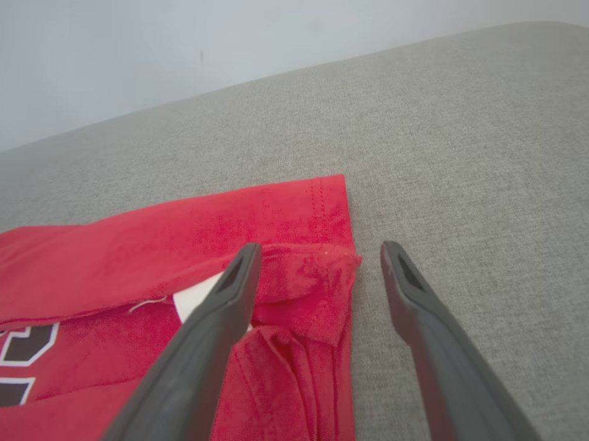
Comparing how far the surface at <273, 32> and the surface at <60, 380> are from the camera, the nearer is the surface at <60, 380>.
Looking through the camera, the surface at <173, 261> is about 157 mm away.
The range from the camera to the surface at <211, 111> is 307 mm.
